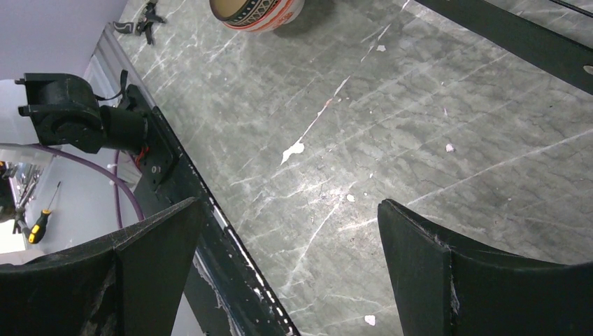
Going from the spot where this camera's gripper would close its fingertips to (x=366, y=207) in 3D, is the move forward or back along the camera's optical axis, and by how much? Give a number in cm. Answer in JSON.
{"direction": "forward", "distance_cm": 12.5}

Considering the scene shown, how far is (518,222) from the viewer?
0.21m

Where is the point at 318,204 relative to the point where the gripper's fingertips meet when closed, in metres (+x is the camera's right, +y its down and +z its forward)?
(0.022, 0.018, 0.153)

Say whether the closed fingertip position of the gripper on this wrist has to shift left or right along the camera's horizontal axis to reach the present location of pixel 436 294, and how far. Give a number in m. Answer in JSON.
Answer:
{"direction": "right", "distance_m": 0.044}

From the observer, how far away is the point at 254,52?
0.37 meters

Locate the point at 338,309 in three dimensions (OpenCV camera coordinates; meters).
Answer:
(0.033, 0.132, 0.280)

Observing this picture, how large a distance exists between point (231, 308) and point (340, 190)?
0.19 m

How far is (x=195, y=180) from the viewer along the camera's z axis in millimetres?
408

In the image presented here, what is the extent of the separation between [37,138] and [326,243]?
359 millimetres

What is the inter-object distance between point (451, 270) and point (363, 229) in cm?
20.0

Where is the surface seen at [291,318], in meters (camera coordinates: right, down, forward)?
(-0.010, 0.154, 0.306)

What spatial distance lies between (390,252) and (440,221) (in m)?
0.13

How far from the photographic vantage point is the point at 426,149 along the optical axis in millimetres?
250

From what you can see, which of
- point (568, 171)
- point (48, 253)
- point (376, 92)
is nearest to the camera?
point (568, 171)

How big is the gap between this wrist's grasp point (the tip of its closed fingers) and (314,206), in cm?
15.8

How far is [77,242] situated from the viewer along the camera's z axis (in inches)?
23.11

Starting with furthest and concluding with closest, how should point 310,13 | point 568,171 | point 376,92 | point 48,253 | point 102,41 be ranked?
point 48,253
point 102,41
point 310,13
point 376,92
point 568,171

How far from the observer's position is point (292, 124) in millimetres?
329

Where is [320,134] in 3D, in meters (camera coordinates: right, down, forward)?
(0.019, -0.033, 0.308)

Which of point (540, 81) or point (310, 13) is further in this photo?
point (310, 13)

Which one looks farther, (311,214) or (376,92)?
(311,214)

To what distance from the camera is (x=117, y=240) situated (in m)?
0.09

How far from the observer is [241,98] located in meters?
0.38

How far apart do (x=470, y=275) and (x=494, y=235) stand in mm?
183

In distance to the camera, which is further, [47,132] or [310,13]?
[47,132]

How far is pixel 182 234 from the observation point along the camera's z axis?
12.6 centimetres

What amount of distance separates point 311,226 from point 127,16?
550mm
